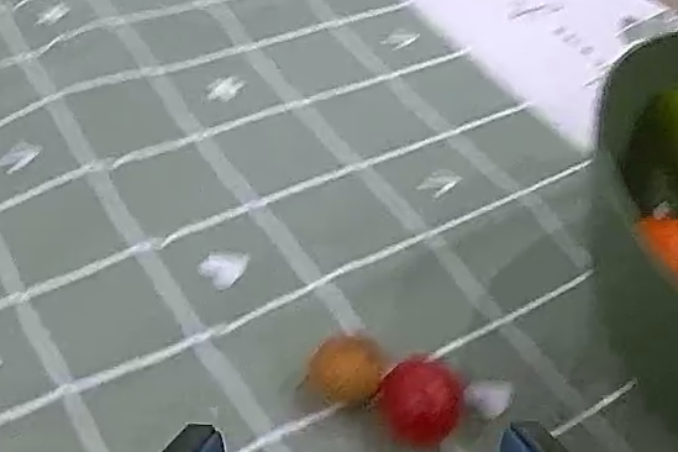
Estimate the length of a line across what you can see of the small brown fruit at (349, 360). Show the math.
Real size: about 2.4 cm
Endpoints: (328, 403), (362, 336)
Apparent size = sqrt((362 - 328)^2 + (403 - 336)^2) = 75 px
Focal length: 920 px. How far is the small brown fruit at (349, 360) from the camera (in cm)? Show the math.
Distance = focal length * real size / apparent size = 920 * 2.4 / 75 = 29.4 cm
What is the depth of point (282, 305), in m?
0.325
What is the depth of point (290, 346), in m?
0.312
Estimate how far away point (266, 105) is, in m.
0.404
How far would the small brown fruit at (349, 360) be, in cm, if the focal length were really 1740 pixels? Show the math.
Distance = focal length * real size / apparent size = 1740 * 2.4 / 75 = 55.7 cm
